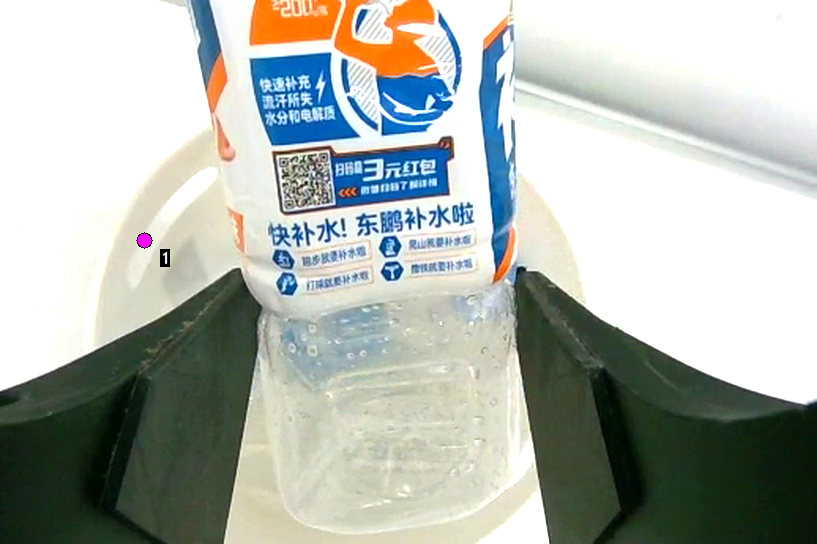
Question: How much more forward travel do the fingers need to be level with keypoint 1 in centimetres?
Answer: 7

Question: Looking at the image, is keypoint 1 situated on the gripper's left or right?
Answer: left

